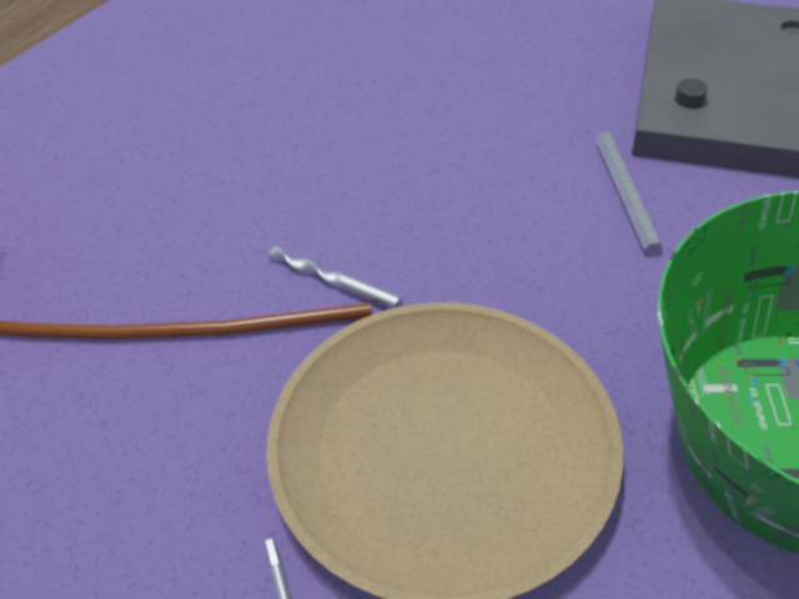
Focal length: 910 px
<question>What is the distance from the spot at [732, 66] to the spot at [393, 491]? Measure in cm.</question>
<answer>30.6 cm</answer>
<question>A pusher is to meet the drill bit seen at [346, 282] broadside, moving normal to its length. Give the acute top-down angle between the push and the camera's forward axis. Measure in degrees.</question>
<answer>30 deg</answer>
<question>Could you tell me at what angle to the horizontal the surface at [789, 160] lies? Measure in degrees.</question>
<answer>90 deg</answer>
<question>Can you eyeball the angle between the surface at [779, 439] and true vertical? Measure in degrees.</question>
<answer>90 deg</answer>
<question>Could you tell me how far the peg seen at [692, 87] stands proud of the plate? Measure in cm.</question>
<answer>0.8 cm</answer>
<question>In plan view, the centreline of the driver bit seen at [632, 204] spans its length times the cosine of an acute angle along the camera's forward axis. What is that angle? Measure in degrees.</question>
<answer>6 deg</answer>
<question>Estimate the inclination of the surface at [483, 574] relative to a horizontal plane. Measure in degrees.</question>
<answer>29 deg</answer>
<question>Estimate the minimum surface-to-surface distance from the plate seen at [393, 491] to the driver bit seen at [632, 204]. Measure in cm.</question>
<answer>7.6 cm</answer>
